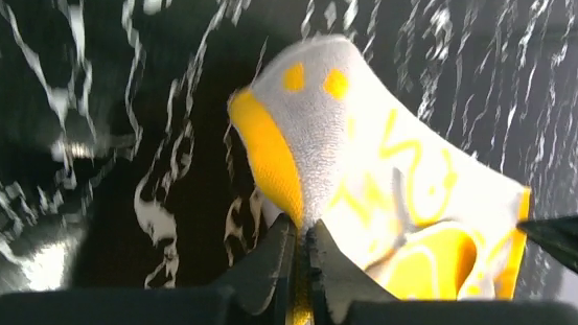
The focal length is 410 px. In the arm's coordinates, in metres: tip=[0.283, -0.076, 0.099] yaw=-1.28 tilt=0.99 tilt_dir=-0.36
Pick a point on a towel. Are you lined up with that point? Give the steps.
Towel: at (423, 216)
Going straight down, the gripper lands at: (186, 190)
Error right in the image: about 0.222 m
Error up in the image: about -0.048 m
Image right, in the arm's axes = (cos(yaw), sin(yaw)) = (cos(-1.28), sin(-1.28)) = (0.287, -0.958)
Image up, in the arm's axes = (-sin(yaw), cos(yaw)) = (0.958, 0.287)
Move = error right * image right + error up * image up = 0.222 * (0.287, -0.958) + (-0.048) * (0.958, 0.287) = (0.018, -0.226) m
New position = tip + move = (0.283, -0.076) + (0.018, -0.226) = (0.301, -0.302) m
Distance to move = sqrt(0.018^2 + (-0.226)^2) = 0.227 m
Lined up (within 0.02 m)? 0.227 >= 0.02, so no
